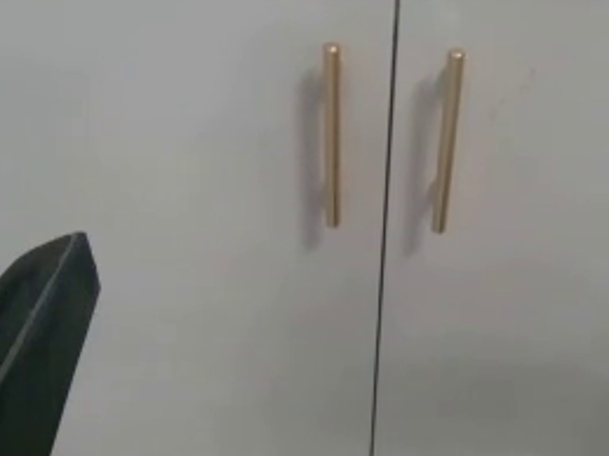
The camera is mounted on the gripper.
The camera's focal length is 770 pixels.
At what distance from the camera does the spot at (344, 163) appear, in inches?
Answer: 23
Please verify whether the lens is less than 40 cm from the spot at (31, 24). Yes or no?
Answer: no
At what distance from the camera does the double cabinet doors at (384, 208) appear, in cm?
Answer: 59
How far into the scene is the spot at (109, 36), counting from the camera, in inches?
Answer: 21
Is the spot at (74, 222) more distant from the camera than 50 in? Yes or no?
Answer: no
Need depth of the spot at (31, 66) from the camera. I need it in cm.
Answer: 55
